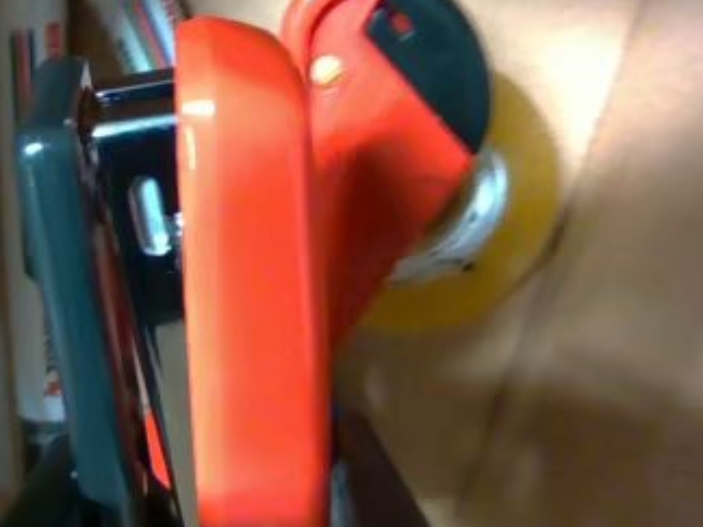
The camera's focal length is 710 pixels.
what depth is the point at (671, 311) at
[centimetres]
Around 13.0 centimetres
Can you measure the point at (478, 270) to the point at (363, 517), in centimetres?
Around 10.0 centimetres
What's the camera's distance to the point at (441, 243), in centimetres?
Around 15.2 centimetres
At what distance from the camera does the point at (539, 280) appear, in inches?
Around 6.6 inches
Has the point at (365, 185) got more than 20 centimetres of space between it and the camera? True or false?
False
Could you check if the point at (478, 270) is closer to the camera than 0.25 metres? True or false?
True
